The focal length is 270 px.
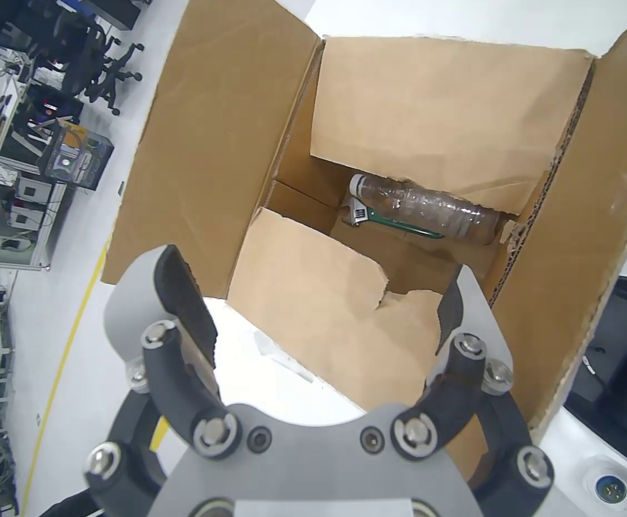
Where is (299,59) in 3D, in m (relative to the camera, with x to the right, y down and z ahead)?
(-0.015, -0.208, 0.266)

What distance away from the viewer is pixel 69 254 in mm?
2573

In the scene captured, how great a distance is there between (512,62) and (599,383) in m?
0.667

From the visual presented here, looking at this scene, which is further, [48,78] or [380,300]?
[48,78]

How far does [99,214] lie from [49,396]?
1957 mm

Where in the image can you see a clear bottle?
(424,210)

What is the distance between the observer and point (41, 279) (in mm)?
2952

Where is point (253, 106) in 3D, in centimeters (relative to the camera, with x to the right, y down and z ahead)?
(-6.1, -15.4, 26.3)

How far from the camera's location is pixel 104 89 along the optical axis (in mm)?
2277

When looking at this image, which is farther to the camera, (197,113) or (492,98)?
(197,113)

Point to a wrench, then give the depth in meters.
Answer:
(361, 216), 0.386 meters

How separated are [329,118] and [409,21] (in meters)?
0.284

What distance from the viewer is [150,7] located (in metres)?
2.430

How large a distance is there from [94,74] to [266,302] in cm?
314.3

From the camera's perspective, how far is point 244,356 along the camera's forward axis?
503mm

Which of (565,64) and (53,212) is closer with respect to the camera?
(565,64)

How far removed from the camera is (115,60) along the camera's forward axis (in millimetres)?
2366

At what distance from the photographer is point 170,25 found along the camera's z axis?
2139 millimetres

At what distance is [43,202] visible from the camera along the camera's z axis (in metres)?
2.512
